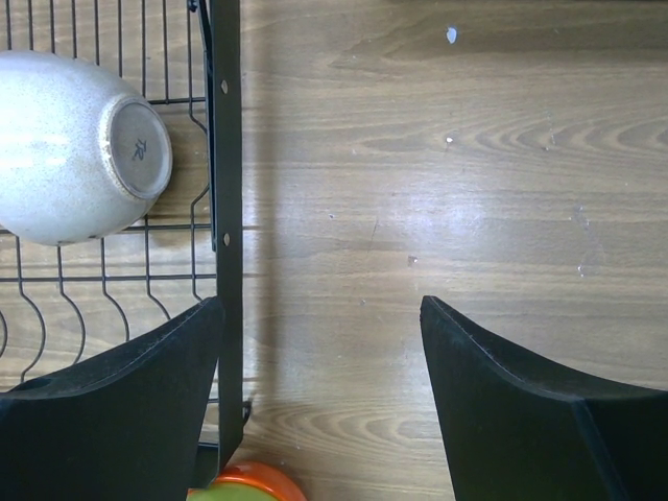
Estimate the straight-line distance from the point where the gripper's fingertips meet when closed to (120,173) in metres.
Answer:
0.148

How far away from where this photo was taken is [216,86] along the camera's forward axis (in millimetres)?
243

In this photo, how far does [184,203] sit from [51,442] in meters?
0.273

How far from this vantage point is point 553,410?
0.059 metres

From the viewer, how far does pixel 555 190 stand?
0.284 metres

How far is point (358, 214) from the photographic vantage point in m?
0.300

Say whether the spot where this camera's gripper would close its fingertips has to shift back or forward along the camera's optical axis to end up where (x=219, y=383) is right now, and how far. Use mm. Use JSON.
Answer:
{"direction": "forward", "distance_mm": 96}

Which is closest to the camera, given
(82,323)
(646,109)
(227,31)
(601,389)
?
(601,389)

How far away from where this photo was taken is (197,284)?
315mm

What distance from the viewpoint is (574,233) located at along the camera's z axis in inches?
11.17

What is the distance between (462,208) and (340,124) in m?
0.107

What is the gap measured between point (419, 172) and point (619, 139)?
138 millimetres

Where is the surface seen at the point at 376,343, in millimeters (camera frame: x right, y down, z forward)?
(29, 67, 302)

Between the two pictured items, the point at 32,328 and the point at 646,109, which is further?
the point at 32,328

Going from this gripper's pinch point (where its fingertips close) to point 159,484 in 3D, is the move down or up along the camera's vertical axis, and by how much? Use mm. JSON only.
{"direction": "down", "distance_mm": 35}

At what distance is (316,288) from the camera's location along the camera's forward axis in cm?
30.6

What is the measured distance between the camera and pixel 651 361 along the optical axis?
0.281 metres

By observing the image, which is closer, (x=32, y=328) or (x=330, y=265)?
(x=330, y=265)

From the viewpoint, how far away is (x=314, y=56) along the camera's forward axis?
0.984 feet

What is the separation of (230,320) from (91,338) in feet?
0.497

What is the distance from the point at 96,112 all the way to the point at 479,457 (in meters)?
0.230

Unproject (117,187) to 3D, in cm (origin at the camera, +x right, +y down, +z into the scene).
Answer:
(-12.1, -3.6, 22.4)

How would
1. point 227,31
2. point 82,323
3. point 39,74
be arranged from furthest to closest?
point 82,323 > point 227,31 > point 39,74

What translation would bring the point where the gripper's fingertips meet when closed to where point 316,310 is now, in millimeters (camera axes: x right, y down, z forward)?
(-9, 23, 157)

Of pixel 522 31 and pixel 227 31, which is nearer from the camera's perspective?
pixel 227 31

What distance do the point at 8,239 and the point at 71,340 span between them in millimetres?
97

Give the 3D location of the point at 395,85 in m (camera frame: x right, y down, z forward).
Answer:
(0.042, -0.121, 0.294)
